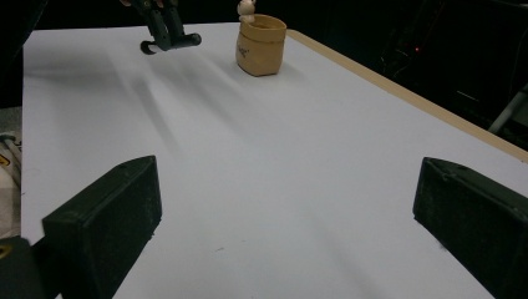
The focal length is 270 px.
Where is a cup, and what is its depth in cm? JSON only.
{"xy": [262, 44], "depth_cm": 41.1}
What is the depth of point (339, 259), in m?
0.211
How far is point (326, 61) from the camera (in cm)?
53.8
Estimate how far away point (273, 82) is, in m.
0.435
